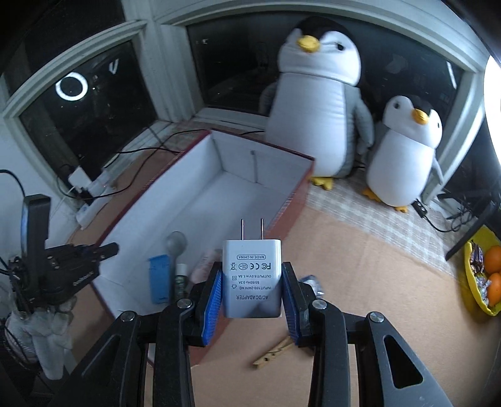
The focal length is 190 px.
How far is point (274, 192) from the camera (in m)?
0.348
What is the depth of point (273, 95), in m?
0.310
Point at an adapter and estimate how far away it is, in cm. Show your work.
Position in the image: (251, 263)
Endpoints: (223, 268), (281, 268)
Size in the image = 281 - 223 = 58 px
True size ≈ 3.3 cm
Distance = focal length * true size / size in the image = 190 * 3.3 / 58 = 10.8 cm
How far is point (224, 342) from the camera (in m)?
0.221
